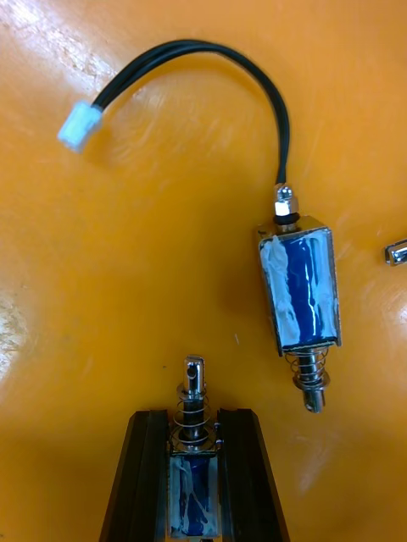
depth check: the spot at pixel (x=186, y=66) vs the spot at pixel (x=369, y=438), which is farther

spot at pixel (x=369, y=438)

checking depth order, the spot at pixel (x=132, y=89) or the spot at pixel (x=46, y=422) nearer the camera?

spot at pixel (x=132, y=89)

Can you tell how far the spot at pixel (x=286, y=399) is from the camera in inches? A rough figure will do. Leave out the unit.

4

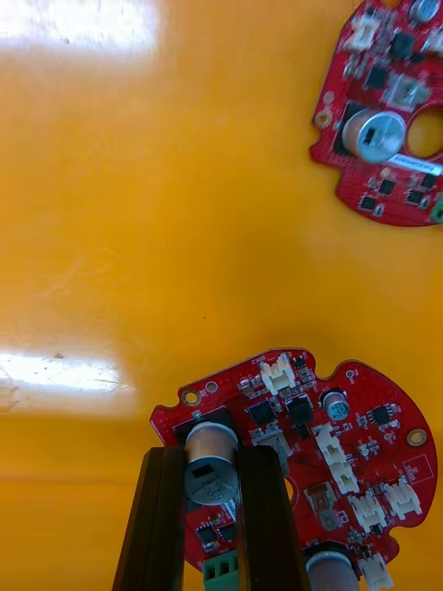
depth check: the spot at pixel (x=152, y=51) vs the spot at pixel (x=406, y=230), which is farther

spot at pixel (x=406, y=230)

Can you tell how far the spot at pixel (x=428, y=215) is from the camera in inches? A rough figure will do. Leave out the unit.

6

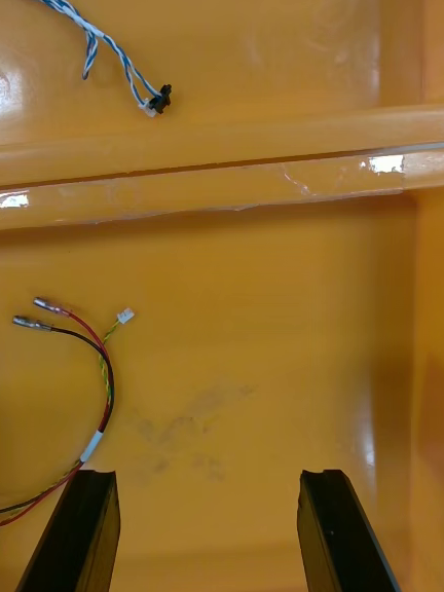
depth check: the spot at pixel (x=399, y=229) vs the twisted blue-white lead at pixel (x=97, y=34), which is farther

spot at pixel (x=399, y=229)

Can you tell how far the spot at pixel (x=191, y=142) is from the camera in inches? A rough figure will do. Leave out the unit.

6

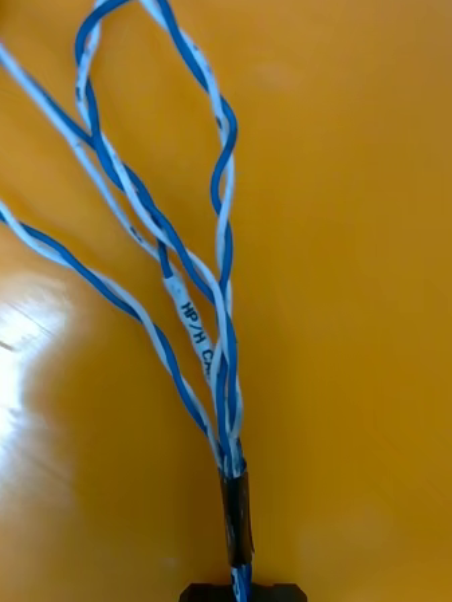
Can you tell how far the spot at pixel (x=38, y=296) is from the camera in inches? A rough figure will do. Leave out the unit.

3

